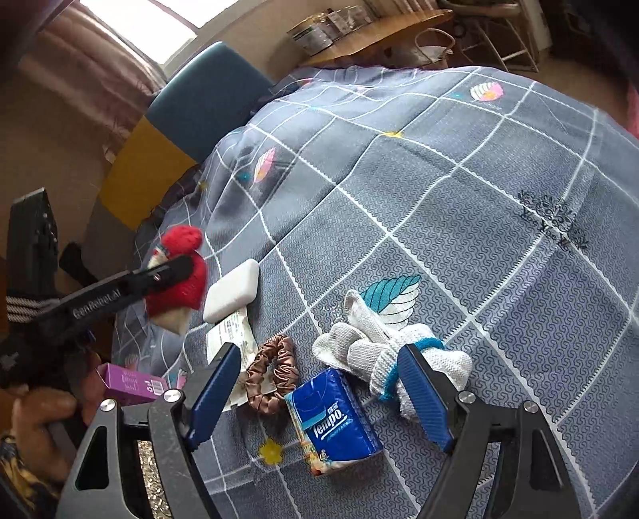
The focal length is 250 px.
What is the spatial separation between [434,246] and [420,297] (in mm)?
45

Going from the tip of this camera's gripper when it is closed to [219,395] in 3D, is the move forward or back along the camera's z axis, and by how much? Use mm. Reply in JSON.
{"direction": "back", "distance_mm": 43}

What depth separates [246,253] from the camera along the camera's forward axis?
334 mm

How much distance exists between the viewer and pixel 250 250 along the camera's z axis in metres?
0.331

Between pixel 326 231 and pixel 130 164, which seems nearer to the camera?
pixel 326 231

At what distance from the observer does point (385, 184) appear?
0.780ft

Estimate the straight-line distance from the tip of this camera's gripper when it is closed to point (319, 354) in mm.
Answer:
60

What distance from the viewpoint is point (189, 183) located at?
0.692m

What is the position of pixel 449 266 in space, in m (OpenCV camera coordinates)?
(0.102, -0.010, 0.172)

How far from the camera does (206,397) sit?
0.247 feet

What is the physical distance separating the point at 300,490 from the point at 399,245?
0.238 meters

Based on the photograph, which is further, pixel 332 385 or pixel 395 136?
pixel 395 136

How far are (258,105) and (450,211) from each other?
74.7 centimetres

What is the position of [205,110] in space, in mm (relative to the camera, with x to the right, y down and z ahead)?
(-373, -558, 609)

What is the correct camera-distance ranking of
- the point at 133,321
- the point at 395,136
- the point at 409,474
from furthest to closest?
the point at 133,321, the point at 395,136, the point at 409,474

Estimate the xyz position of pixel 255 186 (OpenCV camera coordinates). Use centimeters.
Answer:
(-10.3, -15.2, 37.7)

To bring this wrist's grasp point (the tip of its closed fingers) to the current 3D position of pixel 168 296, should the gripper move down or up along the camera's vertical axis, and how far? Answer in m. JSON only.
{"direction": "up", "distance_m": 0.023}

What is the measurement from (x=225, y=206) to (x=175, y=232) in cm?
23.0

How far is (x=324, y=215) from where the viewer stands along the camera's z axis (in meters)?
0.274

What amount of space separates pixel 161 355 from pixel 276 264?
0.311 m

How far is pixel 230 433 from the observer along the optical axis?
22.7cm

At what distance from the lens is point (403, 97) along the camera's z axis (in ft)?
0.936

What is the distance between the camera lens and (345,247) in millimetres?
241

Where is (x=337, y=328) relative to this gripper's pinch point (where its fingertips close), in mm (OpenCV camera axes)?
(13, -1, 45)

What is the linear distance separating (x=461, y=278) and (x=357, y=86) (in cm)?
47.9

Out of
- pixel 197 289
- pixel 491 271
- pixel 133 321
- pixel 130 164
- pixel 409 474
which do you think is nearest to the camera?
pixel 409 474
